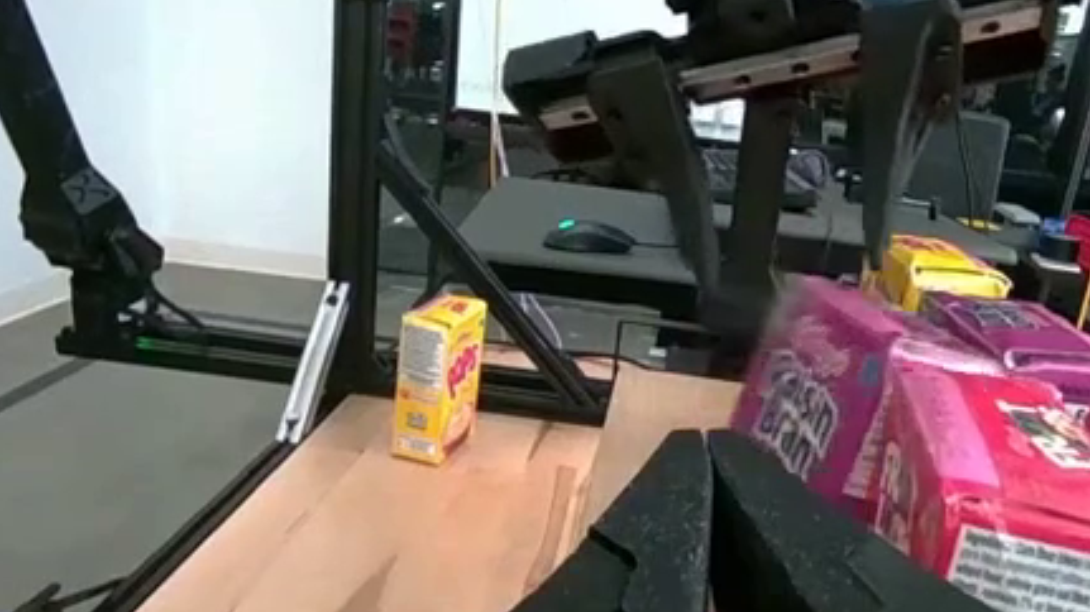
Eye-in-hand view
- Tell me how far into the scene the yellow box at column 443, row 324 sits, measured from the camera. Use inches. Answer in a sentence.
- From the lens, the yellow box at column 443, row 324 is about 25.2 inches away.
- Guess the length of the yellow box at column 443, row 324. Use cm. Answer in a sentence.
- Tip to tip, the yellow box at column 443, row 324 measures about 13.5 centimetres.
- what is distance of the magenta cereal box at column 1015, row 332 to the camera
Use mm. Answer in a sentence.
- The magenta cereal box at column 1015, row 332 has a depth from the camera of 248 millimetres.
